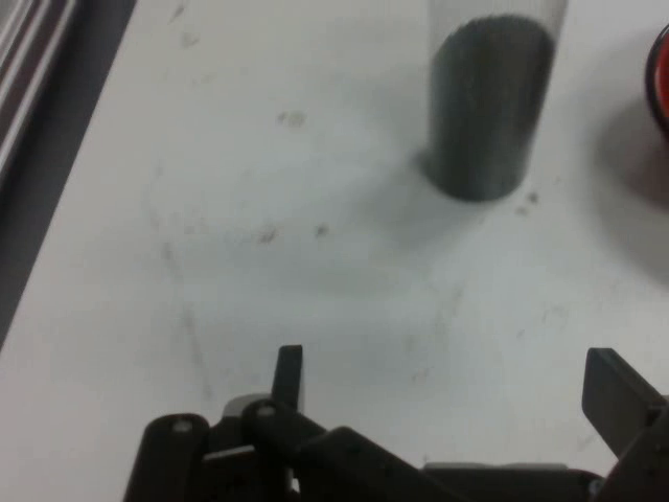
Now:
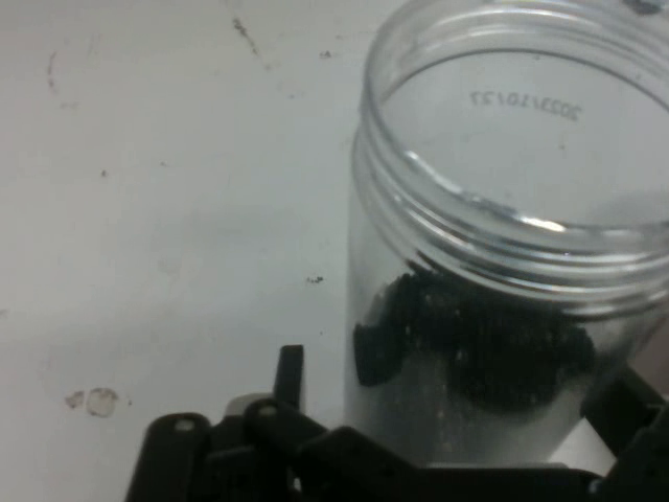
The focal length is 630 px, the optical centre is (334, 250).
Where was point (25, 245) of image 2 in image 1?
[253, 37]
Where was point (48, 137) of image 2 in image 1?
out of view
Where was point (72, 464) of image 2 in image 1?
[278, 148]
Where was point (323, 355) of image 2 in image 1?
[423, 109]
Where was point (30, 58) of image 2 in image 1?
out of view
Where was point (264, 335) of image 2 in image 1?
[389, 96]
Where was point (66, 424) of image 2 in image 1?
[275, 129]
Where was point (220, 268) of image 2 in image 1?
[367, 57]
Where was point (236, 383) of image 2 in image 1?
[369, 119]
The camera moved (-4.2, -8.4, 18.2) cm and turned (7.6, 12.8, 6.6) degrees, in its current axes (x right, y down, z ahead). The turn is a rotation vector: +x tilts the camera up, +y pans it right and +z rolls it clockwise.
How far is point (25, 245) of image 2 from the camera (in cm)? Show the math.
Same point in image 1: (253, 37)
Lens distortion: small
Corrected for the turn = (253, 37) rotated by (-7.6, -12.8, -6.6) degrees = (88, 136)
Parallax in y = 136 - 245 = -109 px
Pixels from centre = 136 - 250 = -114 px
Depth = (focal length * move down - pixels from centre * move ahead) / parallax = (630 * (-8.4) - (-114) * 18.2) / (-109) = (-5292 - (-2074.8)) / (-109) = -3217.2 / (-109) = 29.5 cm
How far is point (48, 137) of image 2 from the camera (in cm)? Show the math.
Same point in image 1: out of view, so can't triangulate
Depth by eye: about 34.3 cm
